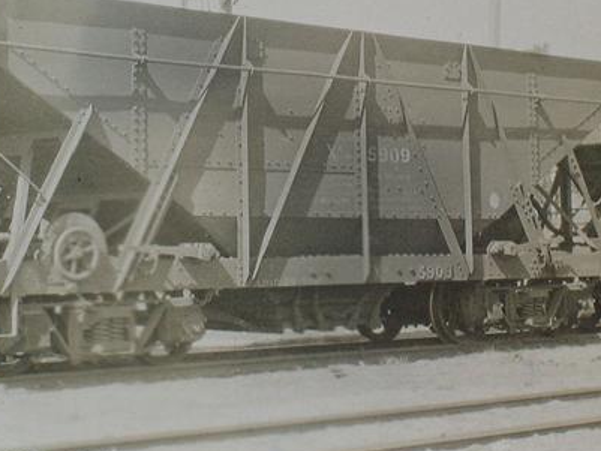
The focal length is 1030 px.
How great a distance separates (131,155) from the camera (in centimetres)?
1075

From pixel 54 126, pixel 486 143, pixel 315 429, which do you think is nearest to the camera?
pixel 315 429

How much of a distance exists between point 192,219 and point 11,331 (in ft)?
7.82

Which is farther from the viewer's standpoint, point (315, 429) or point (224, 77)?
point (224, 77)

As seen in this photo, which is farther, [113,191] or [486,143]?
[486,143]

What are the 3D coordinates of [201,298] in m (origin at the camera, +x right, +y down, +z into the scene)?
(-1.14, 0.85, 11.88)

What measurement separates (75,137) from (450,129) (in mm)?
5613

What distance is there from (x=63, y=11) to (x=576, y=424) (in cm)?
625

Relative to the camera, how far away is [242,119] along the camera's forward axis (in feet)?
38.6

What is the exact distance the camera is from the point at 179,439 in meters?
8.00

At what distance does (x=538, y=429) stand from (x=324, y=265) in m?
4.29

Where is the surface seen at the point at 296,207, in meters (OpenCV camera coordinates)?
(-0.06, -0.22, 12.35)

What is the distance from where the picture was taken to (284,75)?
12187mm

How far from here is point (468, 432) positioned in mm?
8233

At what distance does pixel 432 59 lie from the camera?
13.8m

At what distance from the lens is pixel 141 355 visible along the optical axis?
11.7m

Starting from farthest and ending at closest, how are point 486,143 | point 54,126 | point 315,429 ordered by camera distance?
point 486,143 > point 54,126 > point 315,429

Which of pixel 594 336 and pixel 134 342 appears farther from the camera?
pixel 594 336

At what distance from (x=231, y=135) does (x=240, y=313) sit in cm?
227

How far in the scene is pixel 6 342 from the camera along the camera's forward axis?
10499 millimetres

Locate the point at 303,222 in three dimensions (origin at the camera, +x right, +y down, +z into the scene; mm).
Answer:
(32, -37, 12476)

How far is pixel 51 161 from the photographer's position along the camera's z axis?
1097 centimetres

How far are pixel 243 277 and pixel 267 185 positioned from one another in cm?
115
